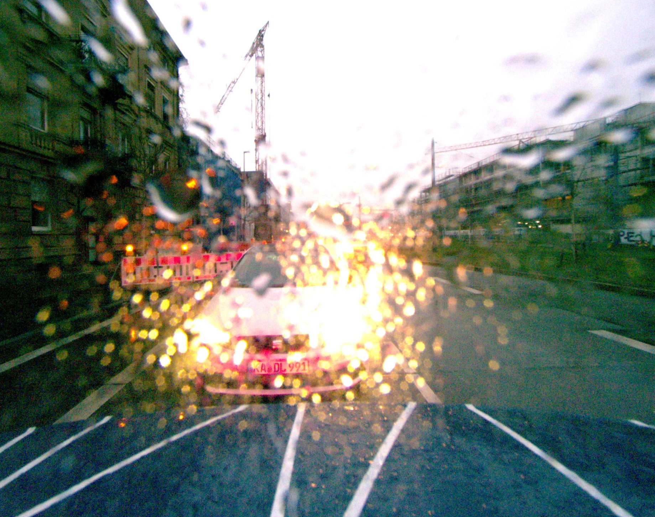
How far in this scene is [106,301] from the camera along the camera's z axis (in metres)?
9.41

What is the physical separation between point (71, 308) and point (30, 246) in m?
4.81

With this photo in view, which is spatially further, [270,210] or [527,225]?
[527,225]

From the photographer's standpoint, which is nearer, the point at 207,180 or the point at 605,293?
the point at 605,293

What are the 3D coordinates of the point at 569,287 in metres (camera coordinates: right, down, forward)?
(6.40, 0.73, 9.20)

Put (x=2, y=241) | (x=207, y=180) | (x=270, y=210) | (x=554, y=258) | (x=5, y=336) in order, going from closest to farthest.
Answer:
(x=5, y=336) < (x=2, y=241) < (x=554, y=258) < (x=207, y=180) < (x=270, y=210)

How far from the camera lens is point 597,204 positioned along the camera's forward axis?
54.9 m

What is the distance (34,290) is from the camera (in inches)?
359

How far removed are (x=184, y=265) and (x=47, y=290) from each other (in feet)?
12.8

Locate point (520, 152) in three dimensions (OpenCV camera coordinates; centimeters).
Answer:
(4168, -2340, 7279)

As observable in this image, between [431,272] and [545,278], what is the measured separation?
3658 millimetres

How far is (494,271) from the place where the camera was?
496 inches

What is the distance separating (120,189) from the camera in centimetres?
1464

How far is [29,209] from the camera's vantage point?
10.2m

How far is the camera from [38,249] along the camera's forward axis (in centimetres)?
1055

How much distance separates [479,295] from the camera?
28.0 feet

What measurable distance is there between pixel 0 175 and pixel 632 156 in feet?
221

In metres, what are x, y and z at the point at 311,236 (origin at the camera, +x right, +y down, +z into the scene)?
(-0.99, -1.36, 19.05)

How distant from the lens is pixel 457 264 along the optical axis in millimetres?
15357

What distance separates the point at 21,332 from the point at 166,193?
1693 cm

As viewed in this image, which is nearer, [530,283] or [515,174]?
[530,283]

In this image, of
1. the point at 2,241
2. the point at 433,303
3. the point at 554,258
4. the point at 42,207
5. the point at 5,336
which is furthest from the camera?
the point at 554,258

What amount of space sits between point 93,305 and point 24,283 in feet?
14.5
